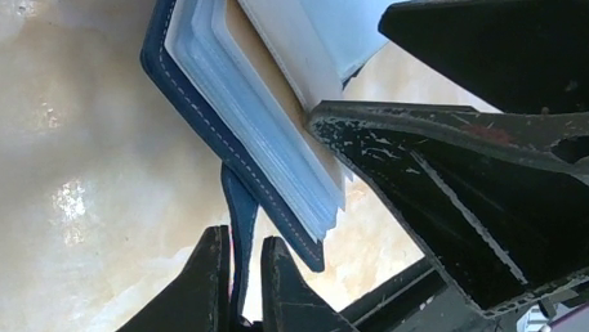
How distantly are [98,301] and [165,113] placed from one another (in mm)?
66

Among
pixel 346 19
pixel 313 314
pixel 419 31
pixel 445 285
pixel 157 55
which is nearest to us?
pixel 313 314

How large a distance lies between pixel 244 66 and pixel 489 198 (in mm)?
75

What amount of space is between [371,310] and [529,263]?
0.174m

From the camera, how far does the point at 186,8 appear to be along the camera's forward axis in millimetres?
141

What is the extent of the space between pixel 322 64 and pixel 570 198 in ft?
0.334

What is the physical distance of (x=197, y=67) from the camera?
0.451 feet

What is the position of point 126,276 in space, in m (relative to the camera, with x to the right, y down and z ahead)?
(-0.057, 0.038, 0.186)

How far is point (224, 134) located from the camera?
0.146 metres

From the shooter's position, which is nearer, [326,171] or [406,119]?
[406,119]

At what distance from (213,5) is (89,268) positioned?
0.301 feet

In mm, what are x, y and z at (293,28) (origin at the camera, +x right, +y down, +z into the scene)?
(-1, -47, 194)

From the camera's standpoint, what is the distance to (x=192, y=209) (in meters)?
0.201

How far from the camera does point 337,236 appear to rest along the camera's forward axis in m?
0.275

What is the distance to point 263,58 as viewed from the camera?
16.9 centimetres

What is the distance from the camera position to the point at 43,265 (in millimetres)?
161

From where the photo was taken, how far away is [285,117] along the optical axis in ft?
0.545

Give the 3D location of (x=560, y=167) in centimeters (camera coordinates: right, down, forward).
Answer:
(5.7, 0.0, 12.5)

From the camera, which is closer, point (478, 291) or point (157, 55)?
point (157, 55)

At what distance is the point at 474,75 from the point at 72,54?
138 mm

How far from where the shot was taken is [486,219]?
156 millimetres

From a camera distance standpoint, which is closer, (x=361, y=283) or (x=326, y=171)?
(x=326, y=171)

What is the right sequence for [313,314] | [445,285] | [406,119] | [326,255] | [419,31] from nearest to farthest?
[313,314], [406,119], [419,31], [326,255], [445,285]
